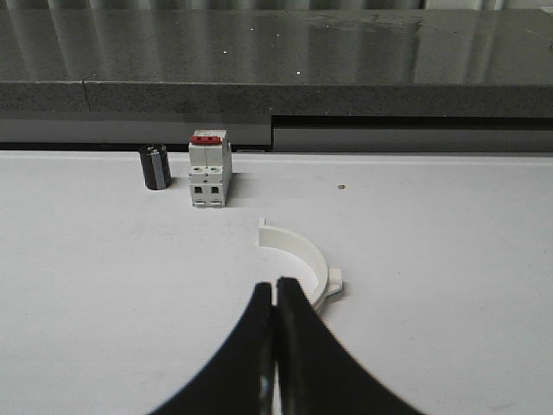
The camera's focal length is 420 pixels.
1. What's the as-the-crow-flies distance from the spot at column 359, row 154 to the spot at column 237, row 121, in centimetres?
16.7
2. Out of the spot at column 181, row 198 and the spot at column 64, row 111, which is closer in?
spot at column 181, row 198
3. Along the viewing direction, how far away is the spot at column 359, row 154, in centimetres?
56.7
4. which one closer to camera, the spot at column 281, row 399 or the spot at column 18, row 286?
spot at column 281, row 399
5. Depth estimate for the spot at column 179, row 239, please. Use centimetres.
41.3
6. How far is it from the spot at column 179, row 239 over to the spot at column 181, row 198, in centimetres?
7.7
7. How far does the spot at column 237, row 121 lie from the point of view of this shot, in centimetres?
55.2
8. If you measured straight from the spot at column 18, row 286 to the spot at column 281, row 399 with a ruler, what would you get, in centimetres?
34.2
